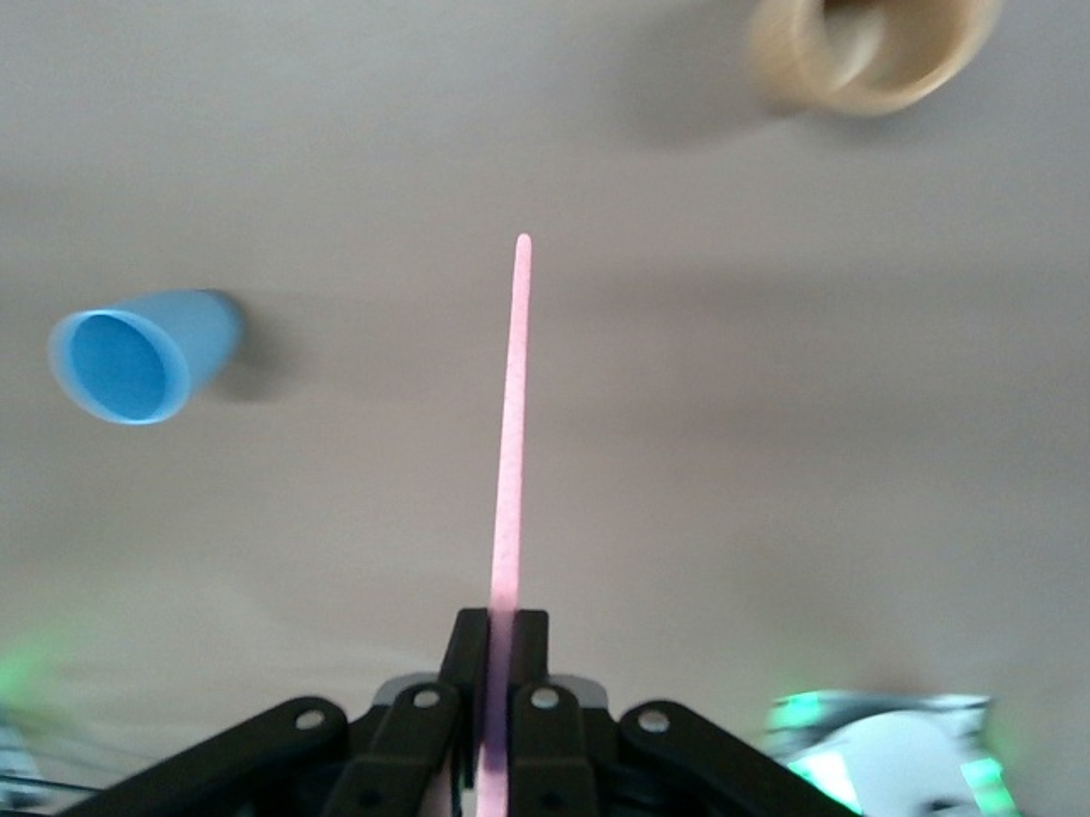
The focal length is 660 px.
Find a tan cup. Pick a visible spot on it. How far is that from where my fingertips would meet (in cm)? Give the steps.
Where the fingertips would meet: at (506, 651), depth ≈ 16.4 cm
Tan cup: at (860, 58), depth ≈ 41.0 cm
Forward = object depth − fingertip depth = 41.0 − 16.4 = 24.6 cm
Right of the fingertips ≈ 20.6 cm
Down from the fingertips ≈ -28.1 cm
Total distance = √(forward² + right² + down²) = √(24.6² + 20.6² + (-28.1)²) = 42.7 cm
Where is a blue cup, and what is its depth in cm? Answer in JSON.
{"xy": [130, 358], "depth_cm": 47.1}
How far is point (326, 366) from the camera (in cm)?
52.8
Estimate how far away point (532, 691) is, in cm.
12.0
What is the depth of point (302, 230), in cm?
48.4
